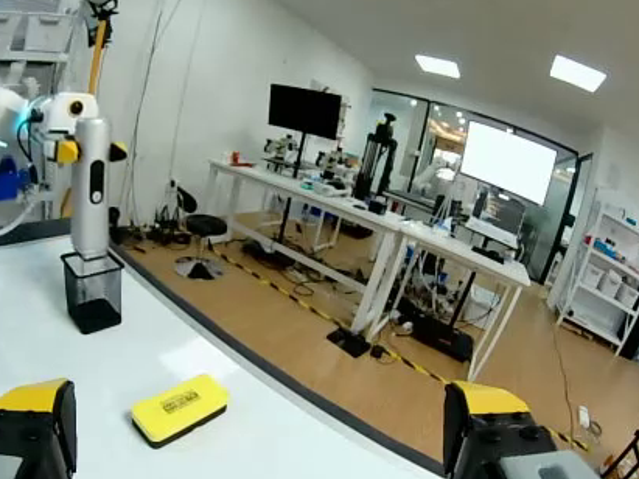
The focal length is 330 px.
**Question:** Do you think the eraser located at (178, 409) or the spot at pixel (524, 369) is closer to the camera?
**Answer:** The eraser located at (178, 409) is closest.

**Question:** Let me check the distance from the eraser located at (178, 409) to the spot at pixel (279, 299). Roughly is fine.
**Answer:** The distance is about 6 ft.

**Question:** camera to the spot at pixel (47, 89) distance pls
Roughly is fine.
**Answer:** 5 ft or so.

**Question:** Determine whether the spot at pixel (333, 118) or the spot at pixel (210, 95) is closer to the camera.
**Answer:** Going with the spot at pixel (333, 118).

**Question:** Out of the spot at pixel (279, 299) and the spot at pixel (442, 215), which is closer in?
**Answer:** The spot at pixel (279, 299) is nearer.

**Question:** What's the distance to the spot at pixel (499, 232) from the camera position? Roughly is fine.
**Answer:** Roughly 6 ft from the viewpoint.

